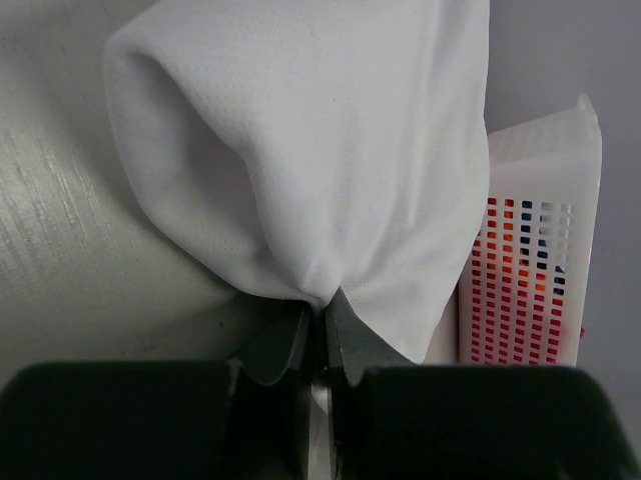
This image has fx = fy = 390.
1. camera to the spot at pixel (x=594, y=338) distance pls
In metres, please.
Around 0.578 m.
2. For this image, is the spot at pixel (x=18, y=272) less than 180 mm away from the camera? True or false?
true
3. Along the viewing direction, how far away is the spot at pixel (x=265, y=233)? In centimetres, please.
10.9 cm from the camera.
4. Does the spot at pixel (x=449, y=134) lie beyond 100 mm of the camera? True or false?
true
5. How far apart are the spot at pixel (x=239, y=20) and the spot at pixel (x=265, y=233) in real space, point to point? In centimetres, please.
That's roughly 5.3 cm.
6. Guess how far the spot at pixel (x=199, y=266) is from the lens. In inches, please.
Its depth is about 4.3 in.
